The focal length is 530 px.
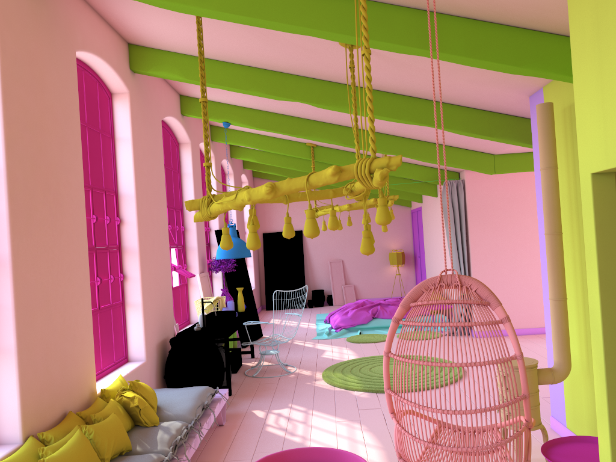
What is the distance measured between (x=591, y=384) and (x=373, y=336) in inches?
232

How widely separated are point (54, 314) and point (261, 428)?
2492 mm

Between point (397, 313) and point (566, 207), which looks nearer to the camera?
point (397, 313)

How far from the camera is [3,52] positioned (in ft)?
11.3

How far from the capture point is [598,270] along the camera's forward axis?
266 centimetres

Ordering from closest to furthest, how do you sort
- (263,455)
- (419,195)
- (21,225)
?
(21,225) → (263,455) → (419,195)

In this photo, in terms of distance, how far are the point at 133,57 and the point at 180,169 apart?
2.70 meters

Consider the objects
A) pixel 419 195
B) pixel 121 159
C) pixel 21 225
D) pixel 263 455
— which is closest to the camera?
pixel 21 225

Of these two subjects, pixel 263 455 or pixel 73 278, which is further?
pixel 263 455

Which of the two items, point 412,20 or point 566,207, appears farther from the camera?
point 566,207

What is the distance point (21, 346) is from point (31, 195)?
102 cm

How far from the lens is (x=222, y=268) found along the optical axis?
840 cm

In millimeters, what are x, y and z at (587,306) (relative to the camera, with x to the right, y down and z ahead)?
(2150, 533, 4104)

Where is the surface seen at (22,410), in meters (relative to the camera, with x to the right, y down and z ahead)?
(-1.81, 1.10, 3.39)

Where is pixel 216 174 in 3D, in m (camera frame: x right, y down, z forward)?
(-1.74, -1.20, 10.16)

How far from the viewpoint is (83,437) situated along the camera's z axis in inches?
132

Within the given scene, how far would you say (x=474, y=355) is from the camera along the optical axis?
9.63 ft

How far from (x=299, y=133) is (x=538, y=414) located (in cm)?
500

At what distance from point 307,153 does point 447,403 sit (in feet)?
17.6

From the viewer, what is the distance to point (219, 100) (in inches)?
302

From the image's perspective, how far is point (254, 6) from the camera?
3.68 meters

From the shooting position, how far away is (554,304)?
162 inches

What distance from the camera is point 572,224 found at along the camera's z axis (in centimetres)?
425
